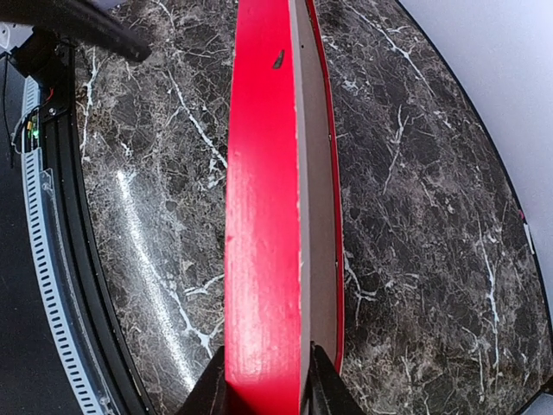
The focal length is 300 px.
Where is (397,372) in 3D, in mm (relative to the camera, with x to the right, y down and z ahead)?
(188, 240, 360)

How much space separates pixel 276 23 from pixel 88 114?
18.31 inches

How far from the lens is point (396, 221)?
408mm

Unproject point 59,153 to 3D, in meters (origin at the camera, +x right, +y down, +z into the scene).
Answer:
(-0.351, -0.092, 0.405)

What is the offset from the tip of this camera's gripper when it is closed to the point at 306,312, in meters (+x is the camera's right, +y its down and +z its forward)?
(0.009, -0.026, -0.022)

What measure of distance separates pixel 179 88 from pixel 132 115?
0.09 m

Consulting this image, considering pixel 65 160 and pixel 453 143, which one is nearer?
pixel 65 160

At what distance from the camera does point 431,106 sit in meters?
0.46

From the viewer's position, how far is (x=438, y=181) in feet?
1.40

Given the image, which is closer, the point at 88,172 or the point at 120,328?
the point at 120,328

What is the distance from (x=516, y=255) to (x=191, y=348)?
0.57 meters

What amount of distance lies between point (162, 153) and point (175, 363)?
0.982 ft

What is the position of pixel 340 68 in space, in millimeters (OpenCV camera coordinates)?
(123, -240, 463)

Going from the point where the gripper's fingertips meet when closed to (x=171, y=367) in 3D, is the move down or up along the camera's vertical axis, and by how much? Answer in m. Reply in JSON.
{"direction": "down", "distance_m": 0.164}

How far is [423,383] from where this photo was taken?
1.167ft

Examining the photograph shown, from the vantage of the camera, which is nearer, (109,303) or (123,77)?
(109,303)

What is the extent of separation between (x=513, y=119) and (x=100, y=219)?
0.72 metres

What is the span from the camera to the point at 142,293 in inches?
14.51

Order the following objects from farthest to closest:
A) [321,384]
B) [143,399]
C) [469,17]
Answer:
[469,17] > [143,399] > [321,384]

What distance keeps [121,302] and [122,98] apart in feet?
1.07

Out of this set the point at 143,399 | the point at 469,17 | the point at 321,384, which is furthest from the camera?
the point at 469,17

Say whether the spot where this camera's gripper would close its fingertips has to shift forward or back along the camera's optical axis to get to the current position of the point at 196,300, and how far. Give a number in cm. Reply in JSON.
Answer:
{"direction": "forward", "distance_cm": 27.8}

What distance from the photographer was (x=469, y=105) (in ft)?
1.54

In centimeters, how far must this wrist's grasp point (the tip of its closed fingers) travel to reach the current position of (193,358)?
31.7

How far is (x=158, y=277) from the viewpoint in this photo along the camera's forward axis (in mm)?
375

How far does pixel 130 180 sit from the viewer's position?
15.84 inches

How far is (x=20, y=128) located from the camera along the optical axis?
1.349ft
